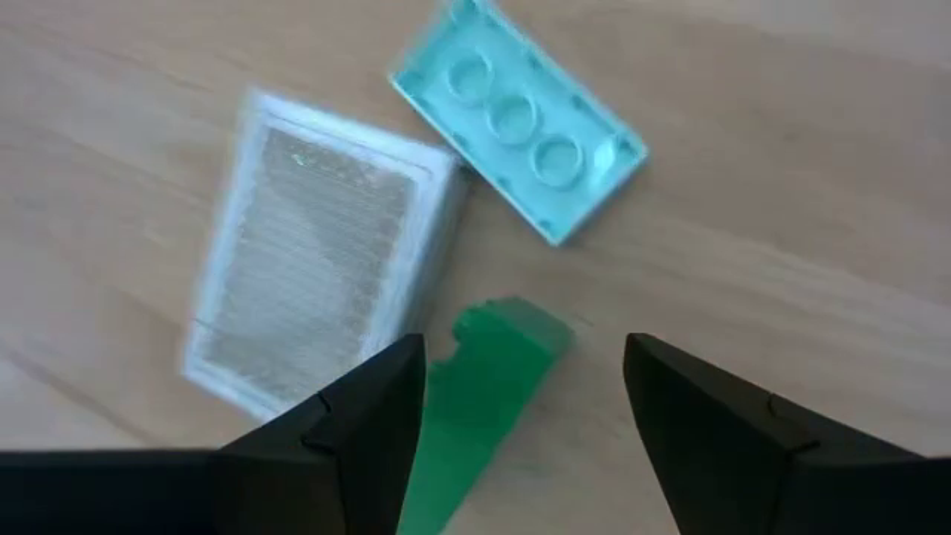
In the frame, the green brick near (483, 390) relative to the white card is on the right.
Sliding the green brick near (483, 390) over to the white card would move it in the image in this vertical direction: up.
